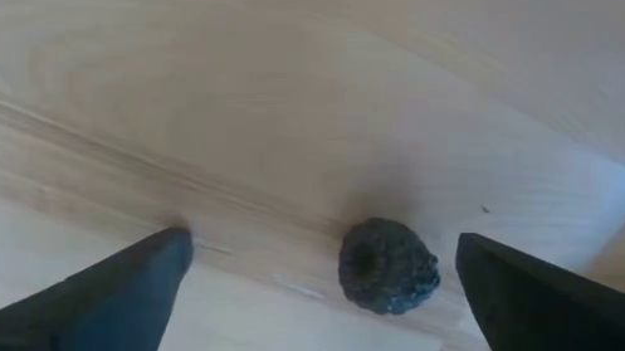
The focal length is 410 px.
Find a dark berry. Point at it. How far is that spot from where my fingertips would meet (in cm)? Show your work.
Where the fingertips would meet: at (324, 247), depth ≈ 10.9 cm
Dark berry: at (389, 264), depth ≈ 10.2 cm
Ahead = object depth - fingertip depth = 10.2 - 10.9 = -0.7 cm
Right of the fingertips ≈ 1.6 cm
Down from the fingertips ≈ 0.3 cm
Distance = sqrt(ahead^2 + right^2 + down^2) = sqrt((-0.7)^2 + 1.6^2 + 0.3^2) = 1.8 cm
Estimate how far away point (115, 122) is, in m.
0.096
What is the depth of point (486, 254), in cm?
8.9
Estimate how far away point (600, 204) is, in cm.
11.5
